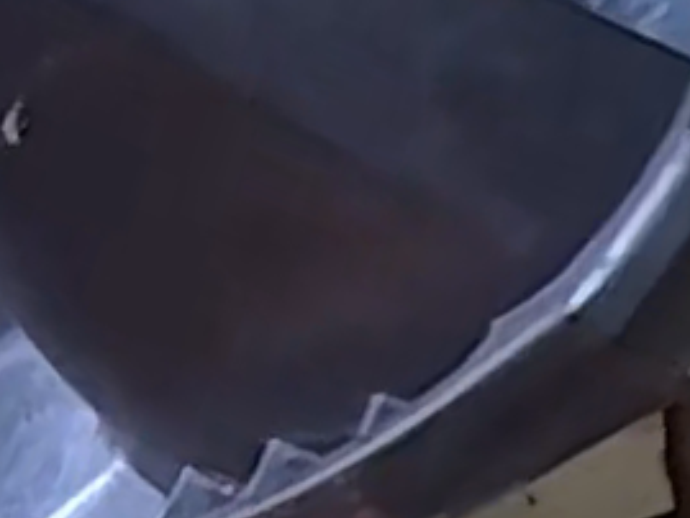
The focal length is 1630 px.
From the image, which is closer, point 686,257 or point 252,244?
point 686,257

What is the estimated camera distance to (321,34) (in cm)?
15.6

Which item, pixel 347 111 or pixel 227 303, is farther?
pixel 227 303

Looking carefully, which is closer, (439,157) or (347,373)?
(439,157)

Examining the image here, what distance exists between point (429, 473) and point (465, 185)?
32 mm

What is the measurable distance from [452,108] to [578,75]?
1.2cm

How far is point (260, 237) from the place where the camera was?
175mm

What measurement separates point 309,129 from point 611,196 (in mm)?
29

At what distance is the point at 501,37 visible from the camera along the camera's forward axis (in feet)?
0.504

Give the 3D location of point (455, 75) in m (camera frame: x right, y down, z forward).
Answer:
(0.010, -0.017, 0.155)

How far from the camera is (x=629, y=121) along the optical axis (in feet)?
0.507

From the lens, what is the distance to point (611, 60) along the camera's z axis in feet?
0.502

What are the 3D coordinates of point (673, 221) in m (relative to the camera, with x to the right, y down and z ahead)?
(0.029, -0.003, 0.152)

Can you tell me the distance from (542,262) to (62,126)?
5.3 centimetres

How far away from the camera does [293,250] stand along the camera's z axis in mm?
173

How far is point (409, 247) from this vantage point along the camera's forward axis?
164 millimetres

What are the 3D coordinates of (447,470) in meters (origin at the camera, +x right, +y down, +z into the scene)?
(0.010, 0.022, 0.171)

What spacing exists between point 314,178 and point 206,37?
1.9 cm

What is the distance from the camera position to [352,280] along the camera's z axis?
0.171 meters

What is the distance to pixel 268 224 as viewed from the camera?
173 millimetres
